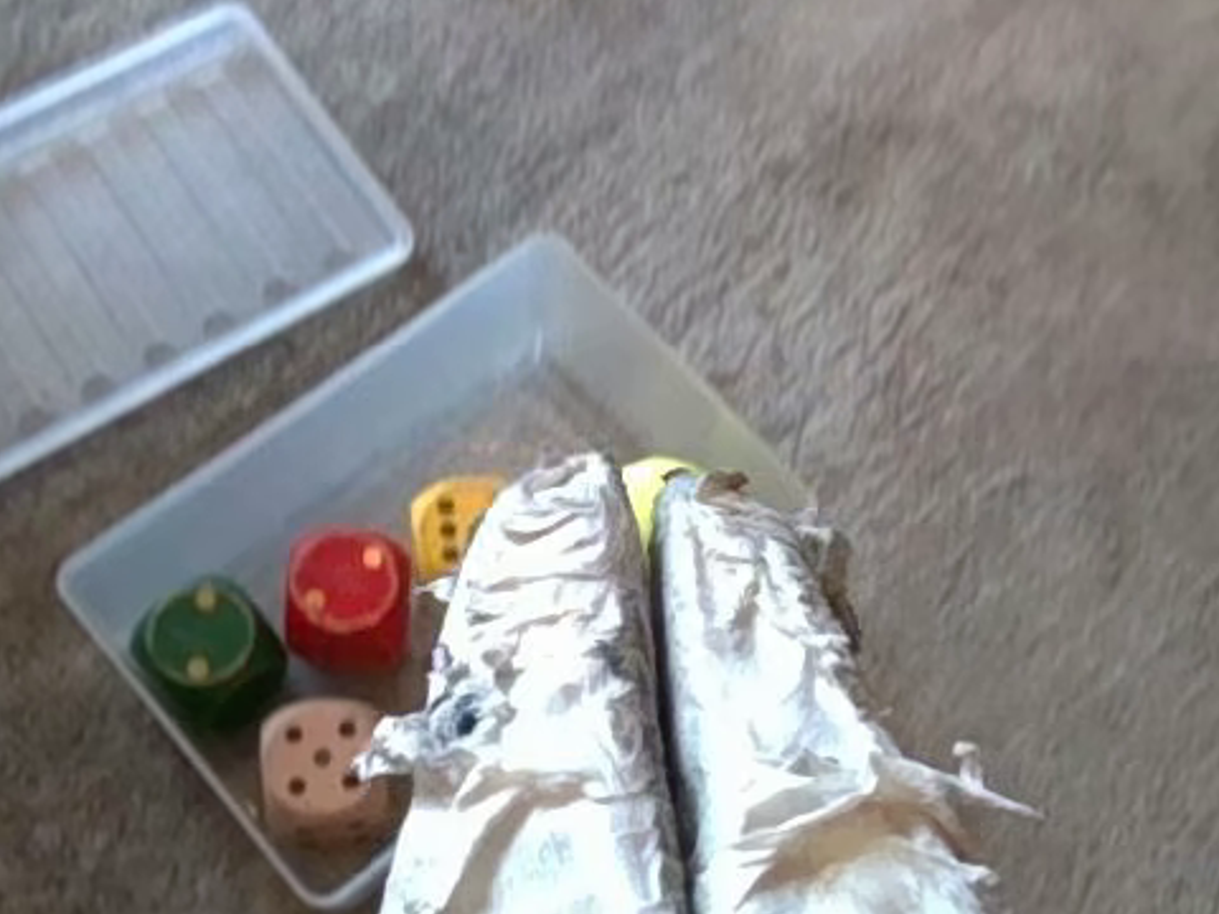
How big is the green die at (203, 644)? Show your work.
Physical span ≈ 6.2 cm
Edge pixels: (168, 597), (257, 714)
Apparent span = √((257 − 168)² + (714 − 597)²) = 147 px
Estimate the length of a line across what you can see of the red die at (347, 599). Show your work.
Physical span ≈ 6.2 cm
Edge pixels: (347, 526), (347, 671)
Apparent span = 671 − 526 = 145 px
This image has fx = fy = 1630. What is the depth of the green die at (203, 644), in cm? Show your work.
Depth = focal length × physical span / apparent span = 1630 × 6.2 / 147 = 68.7 cm
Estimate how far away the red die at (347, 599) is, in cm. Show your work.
Depth = focal length × physical span / apparent span = 1630 × 6.2 / 145 = 69.7 cm
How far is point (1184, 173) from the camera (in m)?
0.840
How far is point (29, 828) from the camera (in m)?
0.705
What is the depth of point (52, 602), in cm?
74.4
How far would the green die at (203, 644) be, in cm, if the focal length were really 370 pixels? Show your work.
Depth = focal length × physical span / apparent span = 370 × 6.2 / 147 = 15.6 cm
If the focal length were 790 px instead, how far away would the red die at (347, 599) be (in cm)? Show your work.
Depth = focal length × physical span / apparent span = 790 × 6.2 / 145 = 33.8 cm
